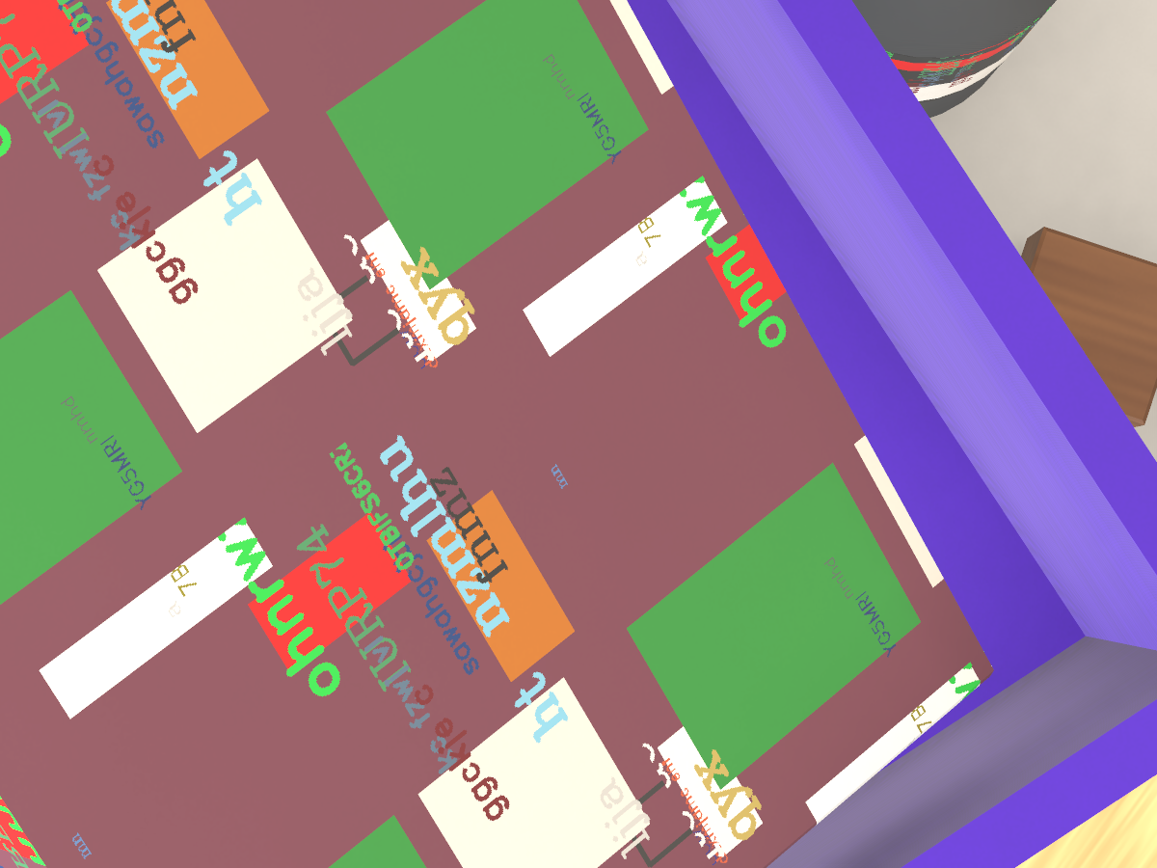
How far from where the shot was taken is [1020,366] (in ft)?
2.103

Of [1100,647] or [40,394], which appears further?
[1100,647]

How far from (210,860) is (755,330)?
131 millimetres

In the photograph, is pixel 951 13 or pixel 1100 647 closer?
pixel 951 13

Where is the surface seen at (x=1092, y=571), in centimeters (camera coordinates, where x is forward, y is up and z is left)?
(72.2, -2.6, -9.9)

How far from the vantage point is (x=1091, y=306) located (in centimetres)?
77.9

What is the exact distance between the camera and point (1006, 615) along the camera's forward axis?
0.806 metres

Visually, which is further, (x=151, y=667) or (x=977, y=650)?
(x=977, y=650)

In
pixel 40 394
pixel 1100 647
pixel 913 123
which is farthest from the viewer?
pixel 1100 647

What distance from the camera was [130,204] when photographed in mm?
580

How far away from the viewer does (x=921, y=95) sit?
75.8cm

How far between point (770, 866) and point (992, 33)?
186mm

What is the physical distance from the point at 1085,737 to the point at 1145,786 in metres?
0.771

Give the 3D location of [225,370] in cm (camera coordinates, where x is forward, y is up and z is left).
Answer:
(58.9, 1.0, 5.5)

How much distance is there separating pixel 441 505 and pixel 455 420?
0.046 feet

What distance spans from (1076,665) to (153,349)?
0.830 feet

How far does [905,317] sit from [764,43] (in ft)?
0.269

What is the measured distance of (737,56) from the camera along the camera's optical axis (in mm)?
751

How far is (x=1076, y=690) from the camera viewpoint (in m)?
0.724

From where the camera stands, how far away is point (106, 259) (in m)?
0.579

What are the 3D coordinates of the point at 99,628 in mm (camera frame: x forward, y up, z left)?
(580, -30, 74)

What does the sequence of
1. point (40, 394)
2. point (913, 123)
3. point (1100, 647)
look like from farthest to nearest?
point (1100, 647) > point (913, 123) > point (40, 394)

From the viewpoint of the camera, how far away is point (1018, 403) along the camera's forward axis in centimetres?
67.2
